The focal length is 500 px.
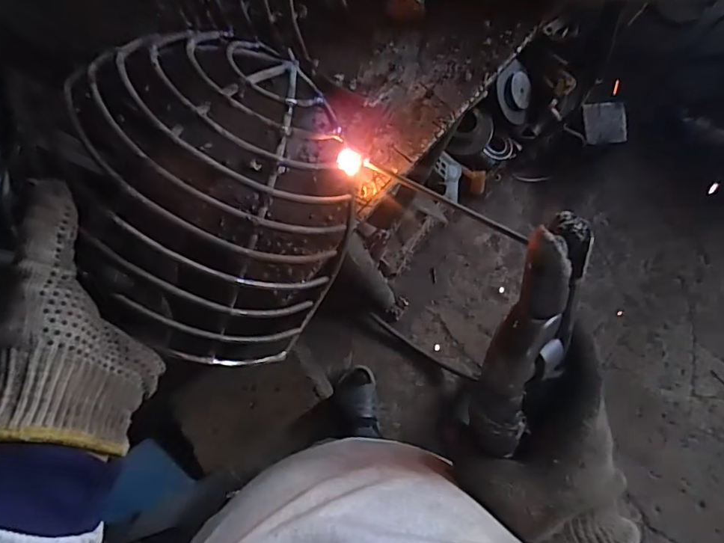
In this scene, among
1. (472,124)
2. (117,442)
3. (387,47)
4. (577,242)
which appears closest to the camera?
(577,242)

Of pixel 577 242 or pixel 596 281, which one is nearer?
pixel 577 242

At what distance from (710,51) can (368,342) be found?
1164 mm

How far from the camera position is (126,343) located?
309 millimetres

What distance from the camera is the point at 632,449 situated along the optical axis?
1.108 meters

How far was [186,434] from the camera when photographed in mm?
1119

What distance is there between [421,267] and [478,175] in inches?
10.23

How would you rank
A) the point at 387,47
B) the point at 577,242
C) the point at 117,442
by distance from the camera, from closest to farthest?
the point at 577,242, the point at 117,442, the point at 387,47

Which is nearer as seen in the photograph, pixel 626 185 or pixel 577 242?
pixel 577 242

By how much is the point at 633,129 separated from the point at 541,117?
0.212 meters

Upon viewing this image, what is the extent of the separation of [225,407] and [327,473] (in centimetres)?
87.0

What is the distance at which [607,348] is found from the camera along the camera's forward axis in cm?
115.0

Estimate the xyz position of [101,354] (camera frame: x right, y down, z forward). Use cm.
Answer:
(-14.2, 4.5, 29.0)

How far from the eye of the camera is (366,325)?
121.8 cm

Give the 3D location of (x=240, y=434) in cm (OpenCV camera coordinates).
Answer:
(-25.7, 34.9, 110.9)

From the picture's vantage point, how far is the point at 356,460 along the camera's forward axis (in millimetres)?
324

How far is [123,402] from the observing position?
294mm

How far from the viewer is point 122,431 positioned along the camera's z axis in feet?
0.977

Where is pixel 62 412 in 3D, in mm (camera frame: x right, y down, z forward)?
(-151, 72, 271)

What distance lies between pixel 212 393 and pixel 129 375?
0.873m

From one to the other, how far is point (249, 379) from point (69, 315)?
87.2cm

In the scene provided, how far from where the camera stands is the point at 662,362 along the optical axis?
1124 millimetres
